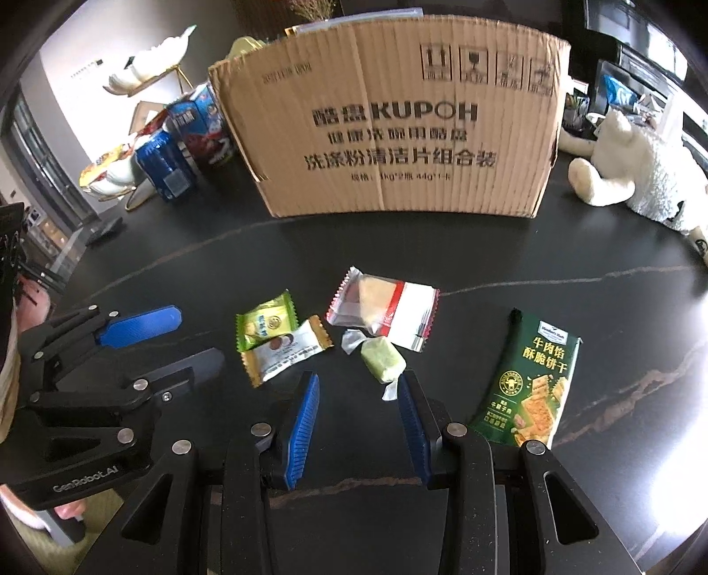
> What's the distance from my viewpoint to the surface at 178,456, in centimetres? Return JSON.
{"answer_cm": 5.6}
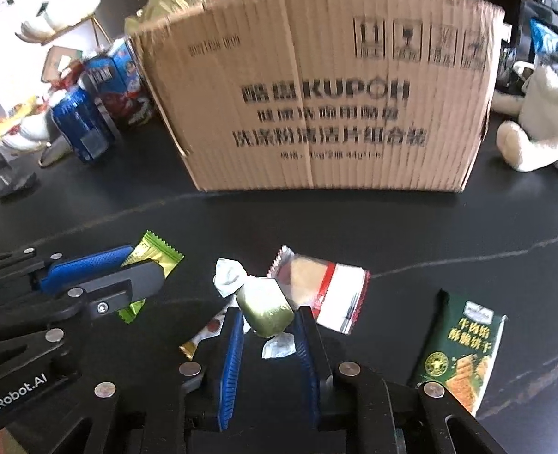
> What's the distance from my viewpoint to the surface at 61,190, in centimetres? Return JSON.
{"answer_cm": 32.9}
